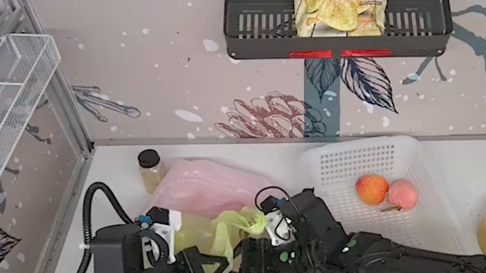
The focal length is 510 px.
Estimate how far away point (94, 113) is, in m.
1.223
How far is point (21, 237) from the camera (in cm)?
101.8
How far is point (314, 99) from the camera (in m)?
1.205
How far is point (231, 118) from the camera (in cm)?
123.6
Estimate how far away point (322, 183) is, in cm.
111.9
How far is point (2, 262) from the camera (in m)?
0.958
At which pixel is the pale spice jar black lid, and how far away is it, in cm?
(149, 159), 106.8 cm
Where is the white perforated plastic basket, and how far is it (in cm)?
(333, 166), 110.3 cm
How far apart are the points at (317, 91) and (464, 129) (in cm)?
38.1
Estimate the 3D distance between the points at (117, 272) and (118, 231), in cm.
6.1
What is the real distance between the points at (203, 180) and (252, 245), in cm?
32.2
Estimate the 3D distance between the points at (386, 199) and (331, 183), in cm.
12.9
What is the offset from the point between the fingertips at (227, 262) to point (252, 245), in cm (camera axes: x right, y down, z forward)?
4.2, -2.8, -0.8
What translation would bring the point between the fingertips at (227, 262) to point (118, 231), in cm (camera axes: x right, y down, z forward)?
-12.2, -6.5, -15.0
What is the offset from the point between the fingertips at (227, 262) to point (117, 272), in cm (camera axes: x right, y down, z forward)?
-11.1, -1.6, -18.4
